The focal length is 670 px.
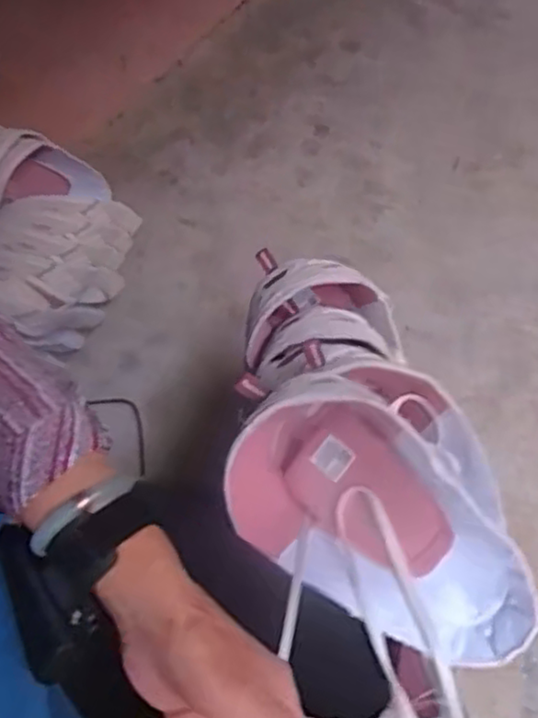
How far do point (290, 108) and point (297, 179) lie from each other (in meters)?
0.19

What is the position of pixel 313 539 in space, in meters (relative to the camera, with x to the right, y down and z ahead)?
(0.032, 0.127, 0.502)

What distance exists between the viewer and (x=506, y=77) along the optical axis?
1258 millimetres

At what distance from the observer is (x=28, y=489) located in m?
0.37

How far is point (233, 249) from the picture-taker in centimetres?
105.2

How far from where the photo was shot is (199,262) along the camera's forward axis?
103.8 centimetres

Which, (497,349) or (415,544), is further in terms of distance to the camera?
(497,349)

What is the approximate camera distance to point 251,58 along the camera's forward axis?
1.27 metres

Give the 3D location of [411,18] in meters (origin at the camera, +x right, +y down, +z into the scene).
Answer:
(0.304, -0.725, 1.357)

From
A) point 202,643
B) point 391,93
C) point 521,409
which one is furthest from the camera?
point 391,93

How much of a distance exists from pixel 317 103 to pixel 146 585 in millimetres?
1058

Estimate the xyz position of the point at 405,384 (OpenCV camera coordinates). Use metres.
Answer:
(0.109, 0.019, 0.545)

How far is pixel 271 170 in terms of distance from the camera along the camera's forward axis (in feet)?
3.69

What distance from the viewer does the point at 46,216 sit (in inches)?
33.46

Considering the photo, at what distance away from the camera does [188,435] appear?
35.50 inches

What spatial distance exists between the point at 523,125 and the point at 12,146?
886 millimetres

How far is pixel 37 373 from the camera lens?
1.291ft

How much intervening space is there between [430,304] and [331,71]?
52.6cm

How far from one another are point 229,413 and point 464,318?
15.36 inches

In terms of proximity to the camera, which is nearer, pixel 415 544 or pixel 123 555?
pixel 123 555

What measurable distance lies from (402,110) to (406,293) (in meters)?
0.42

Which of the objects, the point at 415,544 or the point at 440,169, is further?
the point at 440,169

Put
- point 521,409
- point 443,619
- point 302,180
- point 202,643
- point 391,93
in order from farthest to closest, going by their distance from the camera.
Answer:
1. point 391,93
2. point 302,180
3. point 521,409
4. point 443,619
5. point 202,643
